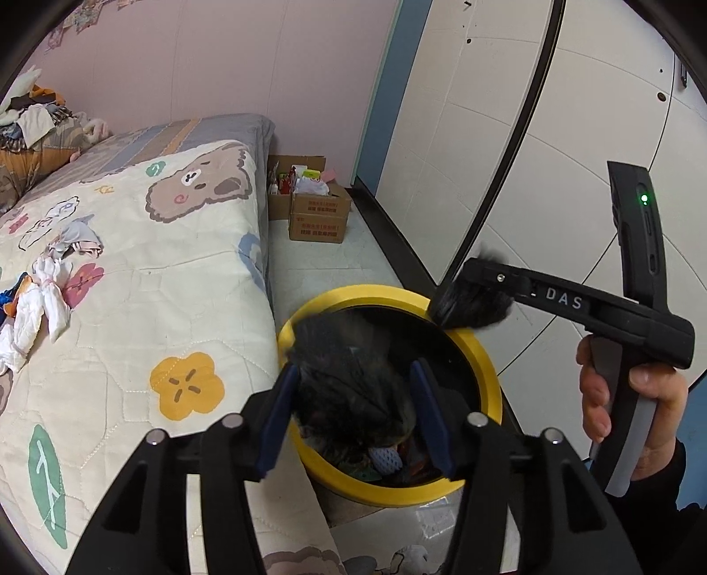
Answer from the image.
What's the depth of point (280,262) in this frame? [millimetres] 1196 millimetres.
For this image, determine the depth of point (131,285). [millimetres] 218 millimetres.
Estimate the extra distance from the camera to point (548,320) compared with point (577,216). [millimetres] 114 millimetres.
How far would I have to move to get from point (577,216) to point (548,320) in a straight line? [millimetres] 273 millimetres.
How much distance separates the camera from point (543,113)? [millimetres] 447 millimetres.
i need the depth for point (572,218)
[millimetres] 463 millimetres.
